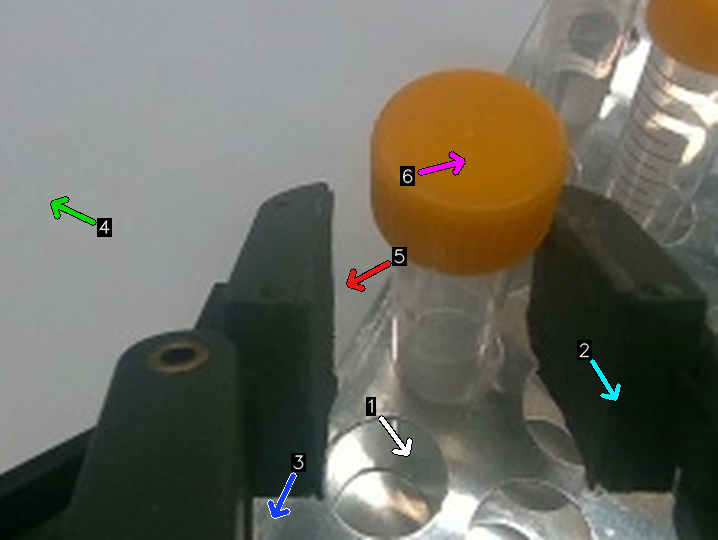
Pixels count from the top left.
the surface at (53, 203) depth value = 221 mm
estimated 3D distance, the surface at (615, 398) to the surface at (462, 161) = 31 mm
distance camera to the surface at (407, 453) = 110 mm
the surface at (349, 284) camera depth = 208 mm
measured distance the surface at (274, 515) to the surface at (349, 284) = 109 mm
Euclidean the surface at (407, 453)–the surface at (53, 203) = 158 mm
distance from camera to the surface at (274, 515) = 105 mm
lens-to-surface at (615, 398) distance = 76 mm
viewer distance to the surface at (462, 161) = 70 mm
